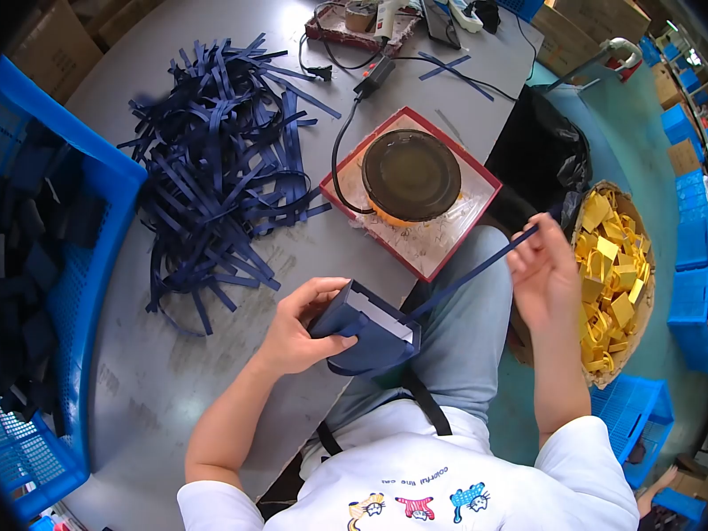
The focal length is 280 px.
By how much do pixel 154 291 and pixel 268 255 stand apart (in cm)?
19.7

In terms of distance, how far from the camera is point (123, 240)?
1.125 ft

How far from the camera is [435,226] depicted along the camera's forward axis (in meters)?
0.365

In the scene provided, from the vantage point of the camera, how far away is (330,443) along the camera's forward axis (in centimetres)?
35.5

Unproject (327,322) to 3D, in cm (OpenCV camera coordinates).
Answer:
(-2.6, 5.4, 25.7)

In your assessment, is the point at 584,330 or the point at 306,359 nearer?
the point at 306,359

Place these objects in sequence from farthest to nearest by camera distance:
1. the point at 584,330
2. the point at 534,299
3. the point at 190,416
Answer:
the point at 584,330
the point at 190,416
the point at 534,299

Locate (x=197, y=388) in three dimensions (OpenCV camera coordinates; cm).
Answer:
(-23.5, 18.1, 33.0)

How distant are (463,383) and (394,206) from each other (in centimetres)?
33.3

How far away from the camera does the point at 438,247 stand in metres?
0.361

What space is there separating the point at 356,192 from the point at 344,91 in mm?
189

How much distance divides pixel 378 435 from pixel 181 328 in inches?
12.68

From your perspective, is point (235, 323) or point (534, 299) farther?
point (235, 323)

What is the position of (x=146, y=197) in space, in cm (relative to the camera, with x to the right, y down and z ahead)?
(-33.2, -11.0, 33.5)

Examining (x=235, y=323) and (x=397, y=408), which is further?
(x=397, y=408)

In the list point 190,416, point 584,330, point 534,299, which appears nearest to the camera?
point 534,299

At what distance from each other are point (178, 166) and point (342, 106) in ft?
0.887

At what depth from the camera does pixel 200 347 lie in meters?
0.333

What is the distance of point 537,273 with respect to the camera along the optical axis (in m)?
0.242

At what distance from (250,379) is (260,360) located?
0.084ft

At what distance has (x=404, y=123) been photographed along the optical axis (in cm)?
38.0

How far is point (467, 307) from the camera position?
1.434ft

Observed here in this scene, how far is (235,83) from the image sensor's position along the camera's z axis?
0.388 m
